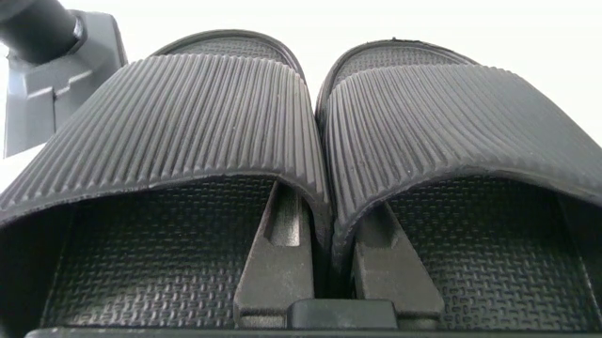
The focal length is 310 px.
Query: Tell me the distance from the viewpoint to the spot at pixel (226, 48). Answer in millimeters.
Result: 175 mm
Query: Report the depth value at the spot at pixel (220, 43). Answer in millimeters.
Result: 179 mm
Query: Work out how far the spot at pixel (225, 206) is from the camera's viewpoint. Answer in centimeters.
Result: 11.0 cm
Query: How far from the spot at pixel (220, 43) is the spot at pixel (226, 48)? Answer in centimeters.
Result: 0.7 cm
